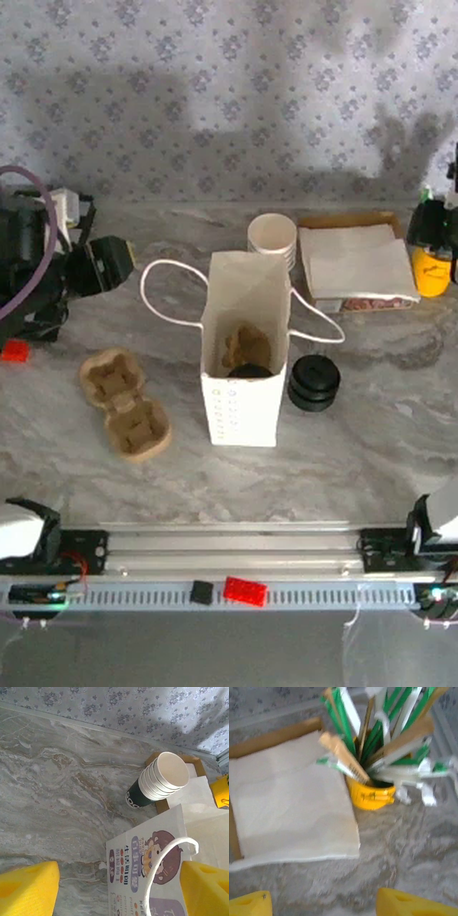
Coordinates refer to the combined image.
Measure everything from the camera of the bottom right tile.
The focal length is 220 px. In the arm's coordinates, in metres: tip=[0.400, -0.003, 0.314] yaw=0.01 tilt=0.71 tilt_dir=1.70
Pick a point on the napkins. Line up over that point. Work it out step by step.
Napkins: at (290, 796)
Spot straight below the gripper: (341, 881)
Error right in the image: about -0.084 m
Error up in the image: about 0.153 m
Image right, in the arm's axes = (cos(yaw), sin(yaw)) = (cos(0.01), sin(0.01)) = (1.000, 0.010)
Image up, in the arm's axes = (-sin(yaw), cos(yaw)) = (-0.010, 1.000)
Move = error right * image right + error up * image up = -0.084 * (1.000, 0.010) + 0.153 * (-0.010, 1.000) = (-0.086, 0.152) m
New position = tip + move = (0.400, -0.003) + (-0.086, 0.152) = (0.314, 0.149) m
Distance to move = sqrt((-0.086)^2 + 0.152^2) = 0.175 m
Lined up already (within 0.02 m)? 0.175 >= 0.02, so no
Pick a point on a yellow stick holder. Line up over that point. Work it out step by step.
Yellow stick holder: at (370, 793)
Spot straight below the gripper: (341, 881)
Error right in the image: about 0.050 m
Error up in the image: about 0.124 m
Image right, in the arm's axes = (cos(yaw), sin(yaw)) = (cos(0.01), sin(0.01)) = (1.000, 0.010)
Image up, in the arm's axes = (-sin(yaw), cos(yaw)) = (-0.010, 1.000)
Move = error right * image right + error up * image up = 0.050 * (1.000, 0.010) + 0.124 * (-0.010, 1.000) = (0.049, 0.124) m
New position = tip + move = (0.400, -0.003) + (0.049, 0.124) = (0.449, 0.121) m
Distance to move = sqrt(0.049^2 + 0.124^2) = 0.133 m
Lined up already (within 0.02 m)? 0.133 >= 0.02, so no
